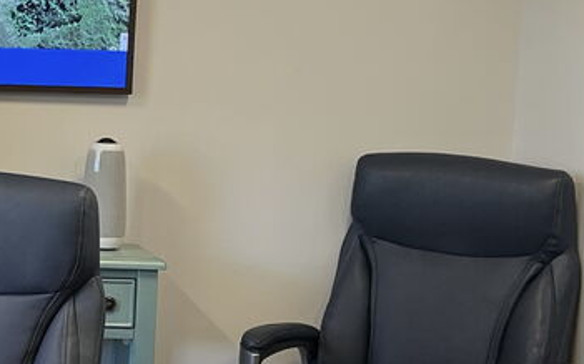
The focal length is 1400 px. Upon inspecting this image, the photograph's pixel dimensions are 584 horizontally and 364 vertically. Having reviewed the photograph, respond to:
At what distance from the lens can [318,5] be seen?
4130mm

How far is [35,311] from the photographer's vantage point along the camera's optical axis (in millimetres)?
2671

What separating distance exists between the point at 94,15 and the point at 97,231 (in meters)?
1.31

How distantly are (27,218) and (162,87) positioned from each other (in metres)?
1.38

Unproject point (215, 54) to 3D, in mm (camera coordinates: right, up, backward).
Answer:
(-221, 371, -4068)

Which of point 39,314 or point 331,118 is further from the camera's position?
point 331,118

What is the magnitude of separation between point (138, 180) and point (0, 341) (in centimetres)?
142

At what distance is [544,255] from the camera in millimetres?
3698

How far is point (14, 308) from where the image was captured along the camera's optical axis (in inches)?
105

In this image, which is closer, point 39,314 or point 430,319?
point 39,314

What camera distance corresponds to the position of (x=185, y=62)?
405cm

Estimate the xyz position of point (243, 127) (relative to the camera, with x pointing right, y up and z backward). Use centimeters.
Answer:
(-14, 16, -411)

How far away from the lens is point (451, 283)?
3.76 metres

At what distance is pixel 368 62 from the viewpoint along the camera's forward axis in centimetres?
418

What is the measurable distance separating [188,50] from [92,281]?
4.73 ft

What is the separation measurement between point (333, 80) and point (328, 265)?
0.55 meters

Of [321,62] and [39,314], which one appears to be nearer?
[39,314]

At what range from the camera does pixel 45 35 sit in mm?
3903

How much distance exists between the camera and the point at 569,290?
3656 millimetres

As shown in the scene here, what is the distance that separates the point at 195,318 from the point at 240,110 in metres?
0.63

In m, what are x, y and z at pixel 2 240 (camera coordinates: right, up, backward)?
(-0.56, -0.11, -2.70)
